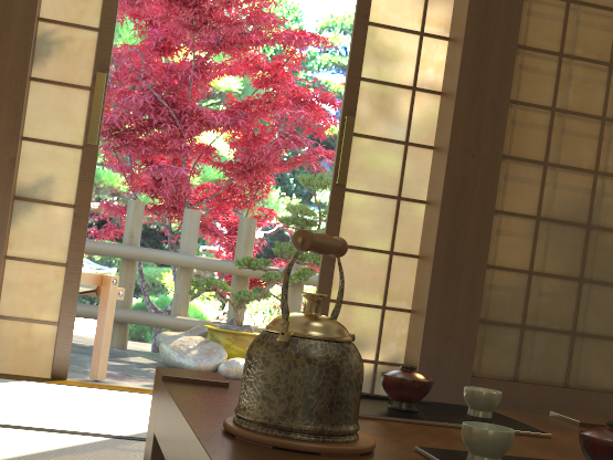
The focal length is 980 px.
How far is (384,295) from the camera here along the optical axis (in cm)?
443

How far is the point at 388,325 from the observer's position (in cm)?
444

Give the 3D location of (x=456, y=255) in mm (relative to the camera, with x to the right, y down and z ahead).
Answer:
(657, 115, 4301)

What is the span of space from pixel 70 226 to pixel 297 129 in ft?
22.1

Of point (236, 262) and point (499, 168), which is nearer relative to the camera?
point (499, 168)

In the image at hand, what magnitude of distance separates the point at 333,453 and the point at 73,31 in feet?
10.6

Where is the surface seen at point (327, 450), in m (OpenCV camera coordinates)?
(0.03, 0.29, 1.28)

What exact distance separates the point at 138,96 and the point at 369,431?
618 centimetres

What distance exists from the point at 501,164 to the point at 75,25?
1959mm

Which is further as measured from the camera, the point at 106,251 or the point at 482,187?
the point at 106,251

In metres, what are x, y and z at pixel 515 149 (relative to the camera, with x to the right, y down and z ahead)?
(0.94, -0.36, 4.47)

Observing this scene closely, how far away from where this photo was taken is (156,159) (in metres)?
8.11

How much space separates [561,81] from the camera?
453 centimetres

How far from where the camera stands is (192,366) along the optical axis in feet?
18.9

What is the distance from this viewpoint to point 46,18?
4105 millimetres

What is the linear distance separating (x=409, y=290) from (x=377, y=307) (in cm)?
17

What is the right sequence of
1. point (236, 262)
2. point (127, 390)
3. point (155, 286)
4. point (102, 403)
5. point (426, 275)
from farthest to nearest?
point (155, 286), point (236, 262), point (426, 275), point (127, 390), point (102, 403)

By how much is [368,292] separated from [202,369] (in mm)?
1676

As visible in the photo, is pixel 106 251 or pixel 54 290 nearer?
pixel 54 290

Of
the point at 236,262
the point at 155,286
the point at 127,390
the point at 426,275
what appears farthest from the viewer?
the point at 155,286

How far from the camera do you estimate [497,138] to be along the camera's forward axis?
14.3 feet

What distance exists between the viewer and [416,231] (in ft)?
14.7

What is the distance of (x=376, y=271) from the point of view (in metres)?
4.43
